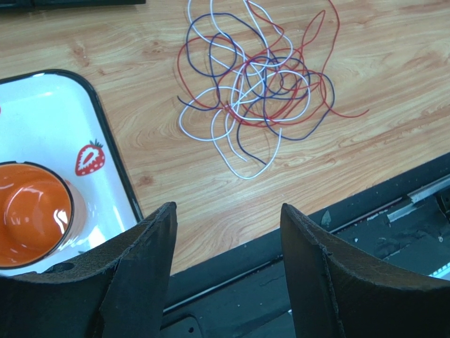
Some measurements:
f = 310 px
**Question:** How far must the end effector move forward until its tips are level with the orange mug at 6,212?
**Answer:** 0.081 m

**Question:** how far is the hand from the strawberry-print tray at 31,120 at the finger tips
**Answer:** 0.298 m

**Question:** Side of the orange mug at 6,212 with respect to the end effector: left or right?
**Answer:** left

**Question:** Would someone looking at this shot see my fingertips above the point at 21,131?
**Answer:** no

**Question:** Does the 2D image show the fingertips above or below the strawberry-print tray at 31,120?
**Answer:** below

